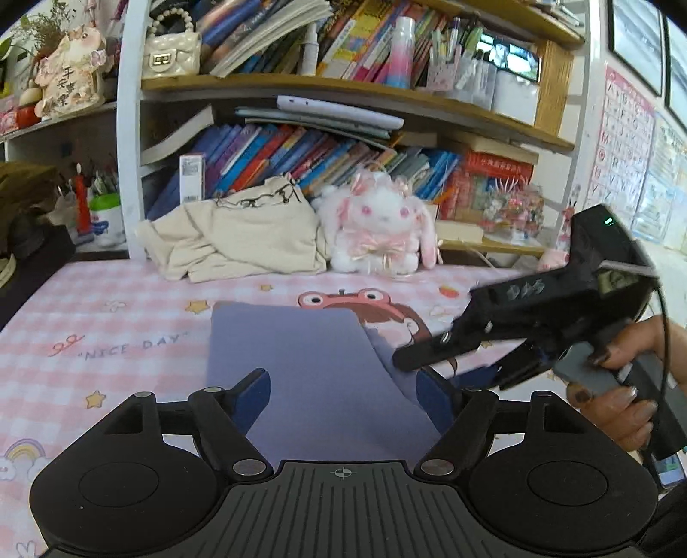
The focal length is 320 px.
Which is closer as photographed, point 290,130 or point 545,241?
point 290,130

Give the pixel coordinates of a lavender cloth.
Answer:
(309, 365)

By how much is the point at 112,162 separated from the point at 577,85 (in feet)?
3.776

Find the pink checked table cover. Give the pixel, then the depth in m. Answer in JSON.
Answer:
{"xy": [107, 343], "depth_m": 0.320}

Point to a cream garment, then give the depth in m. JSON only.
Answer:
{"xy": [241, 236], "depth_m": 0.514}

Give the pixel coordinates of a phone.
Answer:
[670,472]

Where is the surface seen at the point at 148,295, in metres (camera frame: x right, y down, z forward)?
(-0.299, -0.001, 0.423)

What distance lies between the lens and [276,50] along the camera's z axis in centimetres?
45.2

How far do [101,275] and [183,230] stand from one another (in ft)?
0.599

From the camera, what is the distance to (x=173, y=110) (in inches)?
23.37

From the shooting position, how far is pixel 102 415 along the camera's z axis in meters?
0.235

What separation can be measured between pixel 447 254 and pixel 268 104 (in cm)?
50.0

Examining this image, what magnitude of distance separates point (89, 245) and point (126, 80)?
1.209 feet

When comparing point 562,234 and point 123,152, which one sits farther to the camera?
point 562,234

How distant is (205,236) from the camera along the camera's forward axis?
495 mm

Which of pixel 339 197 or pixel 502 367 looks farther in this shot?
pixel 339 197

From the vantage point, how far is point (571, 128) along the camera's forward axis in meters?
0.559

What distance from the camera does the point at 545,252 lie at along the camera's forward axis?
0.648 m

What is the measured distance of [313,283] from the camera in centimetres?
51.0

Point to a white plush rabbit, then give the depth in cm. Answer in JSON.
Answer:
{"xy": [381, 227], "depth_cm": 50.9}

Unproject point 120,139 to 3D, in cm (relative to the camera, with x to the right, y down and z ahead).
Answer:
(-38.2, -26.7, 40.0)

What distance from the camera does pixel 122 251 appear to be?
0.553 m
